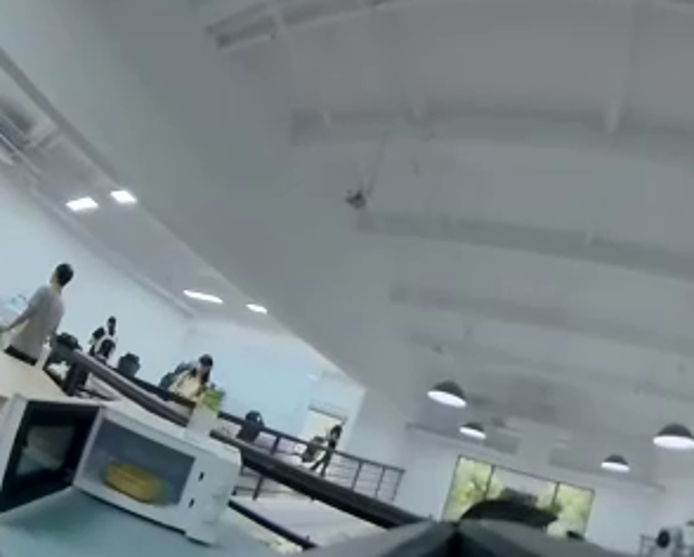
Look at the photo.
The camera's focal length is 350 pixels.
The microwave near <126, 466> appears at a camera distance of 0.92 m.
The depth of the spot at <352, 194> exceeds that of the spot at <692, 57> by 1.51 m.
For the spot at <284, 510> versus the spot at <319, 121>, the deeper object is the spot at <284, 510>.
